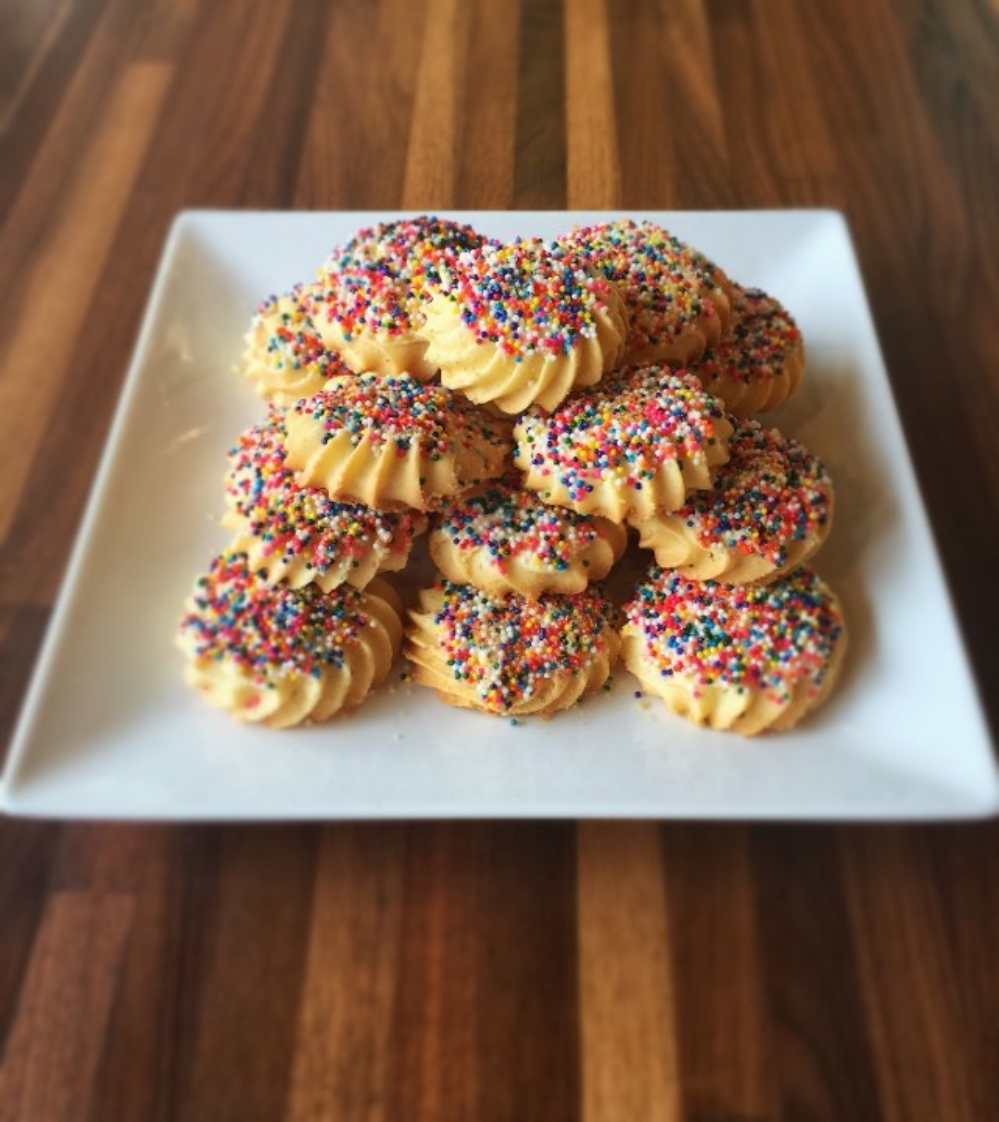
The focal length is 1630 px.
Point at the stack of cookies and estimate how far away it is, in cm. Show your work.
Location: (521, 485)
Opposite edges: (226, 490), (829, 485)
Apparent span = sqrt((829 - 226)^2 + (490 - 485)^2) = 603 px
True span: about 14.1 cm
Distance = focal length * true span / apparent span = 1630 * 14.1 / 603 = 38.1 cm
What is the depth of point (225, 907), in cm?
36.1
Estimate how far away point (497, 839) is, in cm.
37.0
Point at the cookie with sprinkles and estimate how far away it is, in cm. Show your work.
Location: (736, 647)
Opposite edges: (622, 639), (842, 656)
Apparent span = sqrt((842 - 622)^2 + (656 - 639)^2) = 221 px
True span: about 5.1 cm
Distance = focal length * true span / apparent span = 1630 * 5.1 / 221 = 37.6 cm
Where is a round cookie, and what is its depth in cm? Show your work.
Location: (391, 441)
Opposite edges: (287, 435), (508, 451)
Apparent span = sqrt((508 - 287)^2 + (451 - 435)^2) = 222 px
True span: about 5.1 cm
Distance = focal length * true span / apparent span = 1630 * 5.1 / 222 = 37.4 cm
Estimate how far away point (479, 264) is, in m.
0.384
